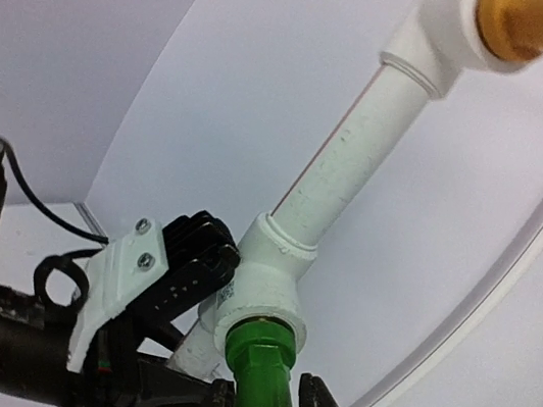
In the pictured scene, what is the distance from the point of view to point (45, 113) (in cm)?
62.2

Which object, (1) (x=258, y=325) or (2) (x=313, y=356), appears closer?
(1) (x=258, y=325)

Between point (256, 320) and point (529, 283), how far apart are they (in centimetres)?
52.6

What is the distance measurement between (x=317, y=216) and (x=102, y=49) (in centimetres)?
69.6

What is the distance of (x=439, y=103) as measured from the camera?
0.503 m

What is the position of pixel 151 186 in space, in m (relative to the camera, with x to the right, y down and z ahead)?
(-0.270, -0.040, 0.761)

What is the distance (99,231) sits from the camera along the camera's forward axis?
2.667 feet

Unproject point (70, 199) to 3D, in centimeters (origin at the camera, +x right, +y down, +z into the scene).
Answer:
(-53.5, -1.5, 83.6)

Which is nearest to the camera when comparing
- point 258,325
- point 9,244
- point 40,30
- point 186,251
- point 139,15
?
point 258,325

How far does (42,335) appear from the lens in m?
0.131

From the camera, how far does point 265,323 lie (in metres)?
0.128

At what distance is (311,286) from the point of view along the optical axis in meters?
0.601

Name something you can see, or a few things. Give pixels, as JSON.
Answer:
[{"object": "green water faucet", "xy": [263, 390]}]

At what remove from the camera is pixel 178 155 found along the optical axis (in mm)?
726

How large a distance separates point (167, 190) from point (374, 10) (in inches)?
21.58

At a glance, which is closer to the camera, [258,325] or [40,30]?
[258,325]

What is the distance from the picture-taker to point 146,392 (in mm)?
146

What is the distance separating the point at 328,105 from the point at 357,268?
0.281 meters
